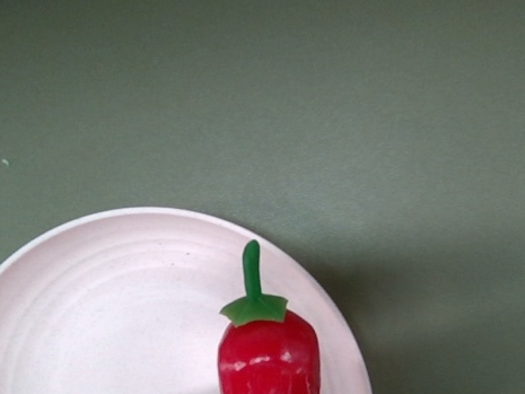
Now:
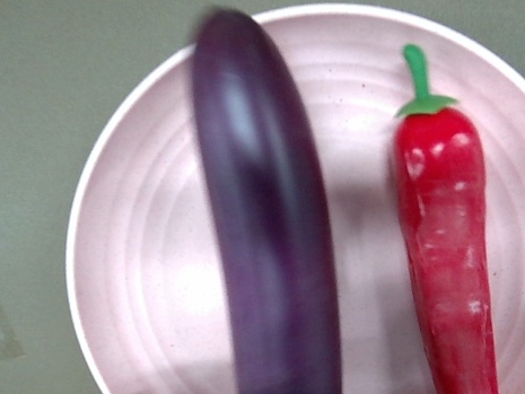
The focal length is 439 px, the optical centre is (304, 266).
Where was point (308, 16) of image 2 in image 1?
[130, 214]
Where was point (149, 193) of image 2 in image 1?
[20, 339]
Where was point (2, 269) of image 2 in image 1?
out of view
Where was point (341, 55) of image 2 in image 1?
[166, 234]
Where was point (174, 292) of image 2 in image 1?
out of view
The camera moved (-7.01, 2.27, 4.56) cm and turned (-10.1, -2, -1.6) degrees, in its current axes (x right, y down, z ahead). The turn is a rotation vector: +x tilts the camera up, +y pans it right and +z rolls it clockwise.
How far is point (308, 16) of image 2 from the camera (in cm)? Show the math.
In image 1: (130, 214)
Lens distortion: small
With the camera's turn undone = (130, 214) rotated by (10.1, 2, 1.6) degrees = (144, 129)
Disparity in x = 144 − 308 = -164 px
Pixels from centre = 144 − 304 = -160 px
Depth = (focal length × move right − pixels from centre × move ahead) ÷ disparity = (439 × (-7.01) − (-160) × 4.56) ÷ (-164) = (-3077.39 − (-729.6)) ÷ (-164) = -2347.79 ÷ (-164) = 14.3 cm
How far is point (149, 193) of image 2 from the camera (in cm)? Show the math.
In image 1: (20, 339)
Lens distortion: small
With the camera's turn undone = (20, 339) rotated by (10.1, 2, 1.6) degrees = (44, 253)
Disparity in x = 44 − 149 = -105 px
Pixels from centre = 44 − 304 = -260 px
Depth = (focal length × move right − pixels from centre × move ahead) ÷ disparity = (439 × (-7.01) − (-260) × 4.56) ÷ (-105) = (-3077.39 − (-1185.6)) ÷ (-105) = -1891.79 ÷ (-105) = 18.0 cm
